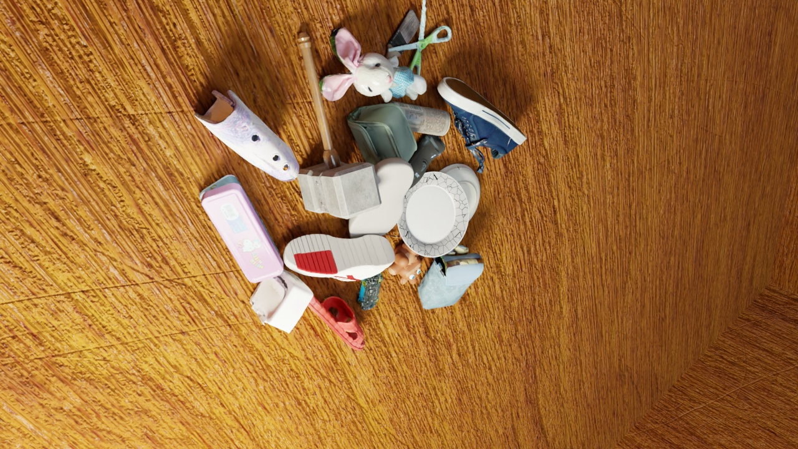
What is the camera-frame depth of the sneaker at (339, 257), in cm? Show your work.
Opposite edges: (282, 257), (394, 258)
Real size parallel to the image plane ≈ 22.9 cm
Size in the image = sqrt((394 - 282)^2 + (258 - 257)^2) = 112 px
Focal length ≈ 570 px
Distance from the camera = focal length * real size / size in the image = 570 * 22.9 / 112 = 116.5 cm
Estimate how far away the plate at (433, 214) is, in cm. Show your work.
Opposite edges: (433, 171), (433, 257)
Real size parallel to the image plane ≈ 19.2 cm
Size in the image = 257 - 171 = 86 px
Distance from the camera = focal length * real size / size in the image = 570 * 19.2 / 86 = 127.3 cm
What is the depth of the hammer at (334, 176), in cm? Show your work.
Opposite edges: (304, 32), (341, 218)
Real size parallel to the image plane ≈ 33.8 cm
Size in the image = sqrt((341 - 304)^2 + (218 - 32)^2) = 190 px
Distance from the camera = focal length * real size / size in the image = 570 * 33.8 / 190 = 101.4 cm
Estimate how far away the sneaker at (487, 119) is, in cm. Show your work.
Opposite edges: (445, 77), (502, 156)
Real size parallel to the image plane ≈ 21.6 cm
Size in the image = sqrt((502 - 445)^2 + (156 - 77)^2) = 97 px
Distance from the camera = focal length * real size / size in the image = 570 * 21.6 / 97 = 126.9 cm
